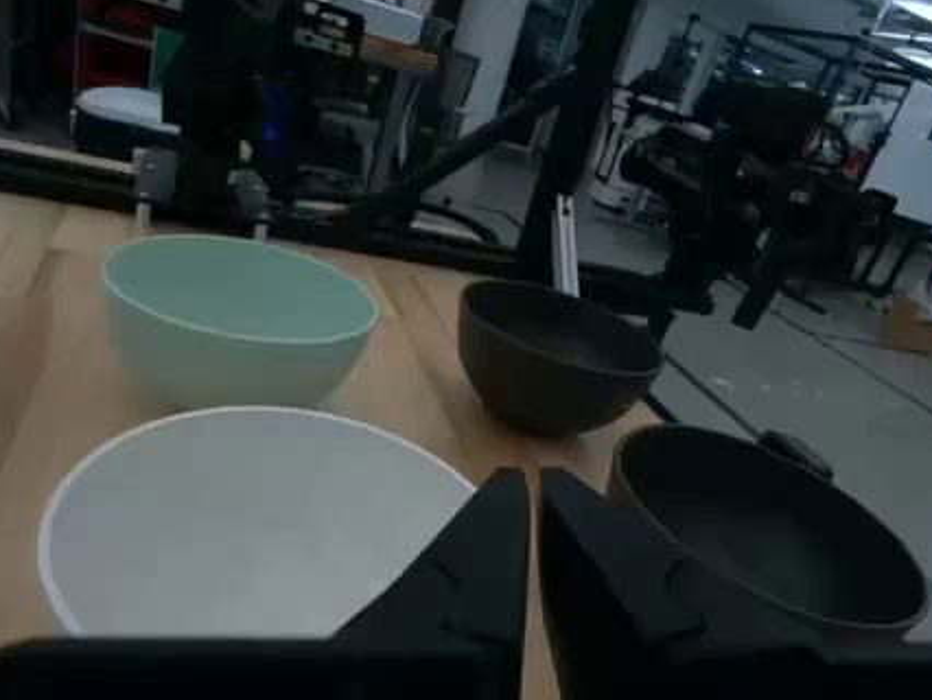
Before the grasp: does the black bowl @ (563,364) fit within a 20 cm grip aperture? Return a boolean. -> true
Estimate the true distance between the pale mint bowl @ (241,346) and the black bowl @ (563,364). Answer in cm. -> 19.3 cm or so.
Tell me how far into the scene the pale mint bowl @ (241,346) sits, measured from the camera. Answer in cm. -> 34.8 cm, roughly.
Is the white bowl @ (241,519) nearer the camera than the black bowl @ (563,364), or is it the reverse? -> The white bowl, it seems.
